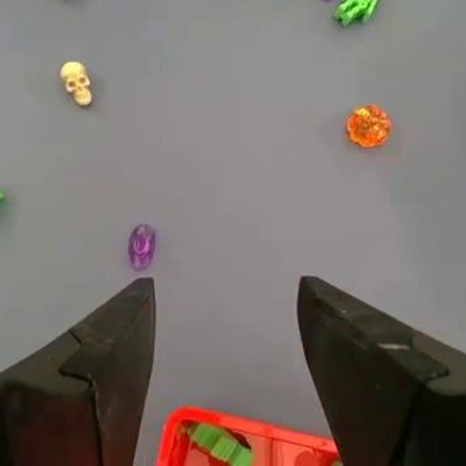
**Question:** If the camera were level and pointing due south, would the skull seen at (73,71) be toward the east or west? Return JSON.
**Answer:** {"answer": "east"}

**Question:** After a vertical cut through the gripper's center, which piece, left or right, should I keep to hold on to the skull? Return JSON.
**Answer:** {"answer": "left"}

